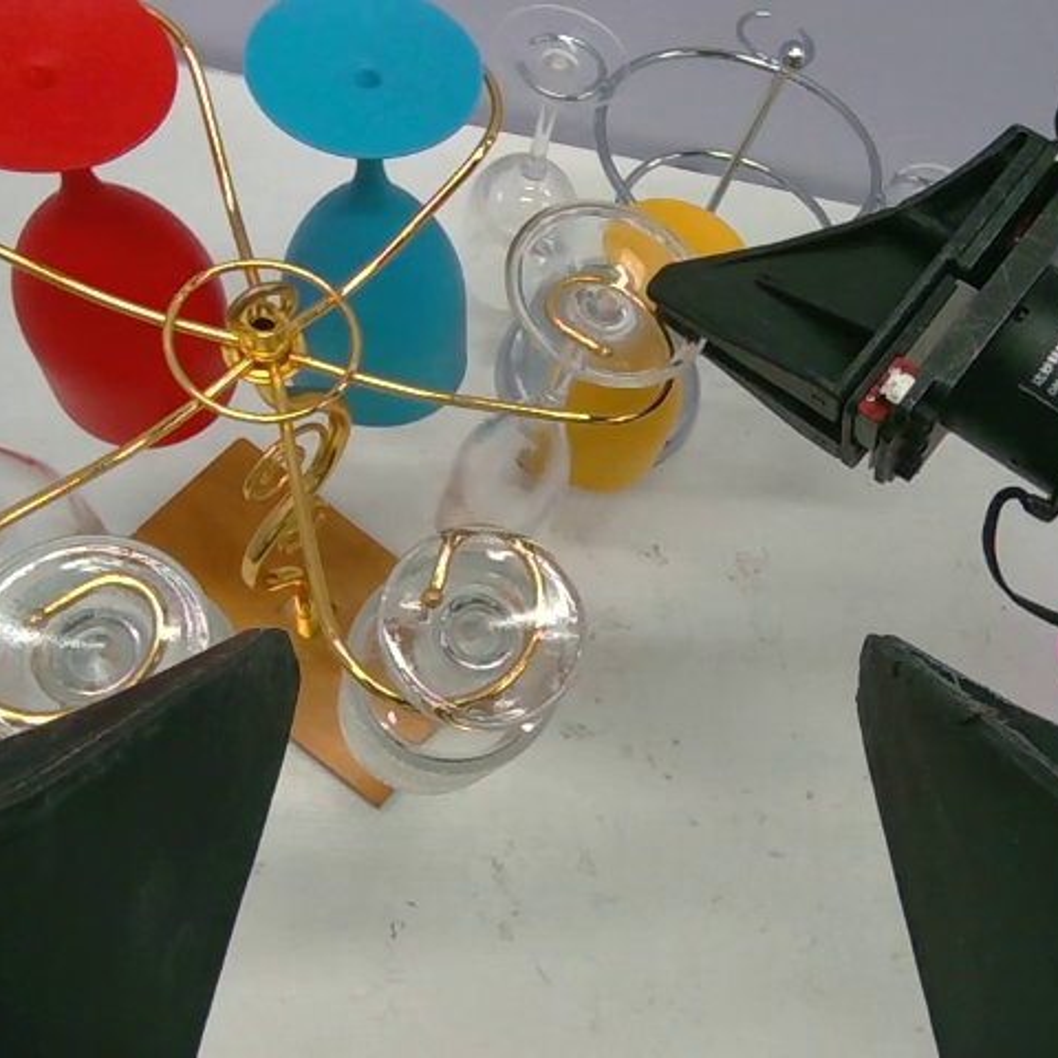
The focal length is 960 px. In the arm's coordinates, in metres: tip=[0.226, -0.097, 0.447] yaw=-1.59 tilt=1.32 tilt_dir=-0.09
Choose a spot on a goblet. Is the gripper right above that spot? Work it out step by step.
Goblet: at (466, 629)
Going straight down, the gripper lands at: (391, 877)
Error right in the image ≈ -0.006 m, after correcting for the viewing angle (in raw pixels, the point is right of the landing spot)
Error up in the image ≈ 0.037 m
Image right, in the arm's axes = (cos(yaw), sin(yaw)) = (cos(-1.59), sin(-1.59)) = (-0.019, -1.000)
Image up, in the arm's axes = (-sin(yaw), cos(yaw)) = (1.000, -0.019)
Move = error right * image right + error up * image up = -0.006 * (-0.019, -1.000) + 0.037 * (1.000, -0.019) = (0.037, 0.005) m
New position = tip + move = (0.226, -0.097) + (0.037, 0.005) = (0.263, -0.092) m
Distance to move = sqrt(0.037^2 + 0.005^2) = 0.037 m
Lined up (within 0.02 m)? 0.037 >= 0.02, so no
